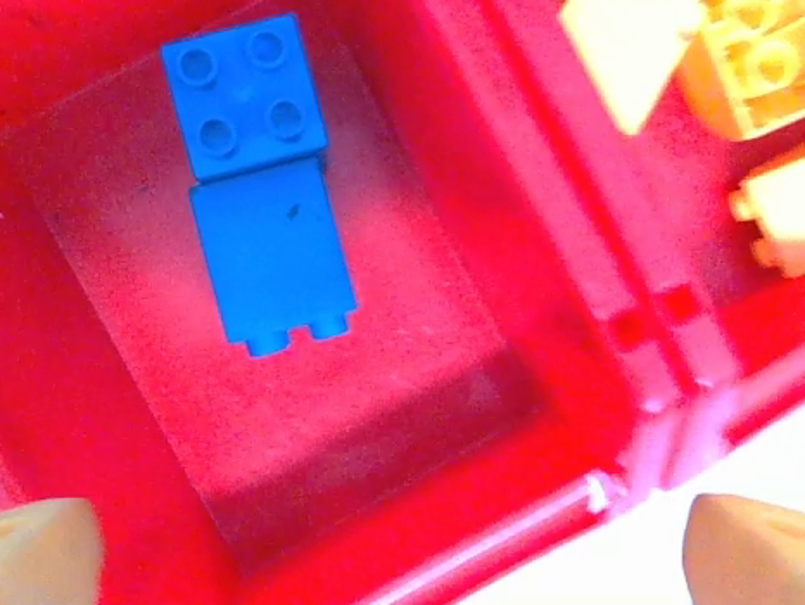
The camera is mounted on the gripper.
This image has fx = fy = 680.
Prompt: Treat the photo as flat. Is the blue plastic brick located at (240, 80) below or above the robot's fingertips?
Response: above

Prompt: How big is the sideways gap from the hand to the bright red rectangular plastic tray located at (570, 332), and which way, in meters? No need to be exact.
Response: right 0.04 meters

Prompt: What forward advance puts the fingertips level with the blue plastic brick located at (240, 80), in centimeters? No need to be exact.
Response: 9 centimeters

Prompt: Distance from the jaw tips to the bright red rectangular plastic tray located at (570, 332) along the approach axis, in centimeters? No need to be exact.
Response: 5 centimeters

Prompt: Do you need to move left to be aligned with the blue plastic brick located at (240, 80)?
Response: yep

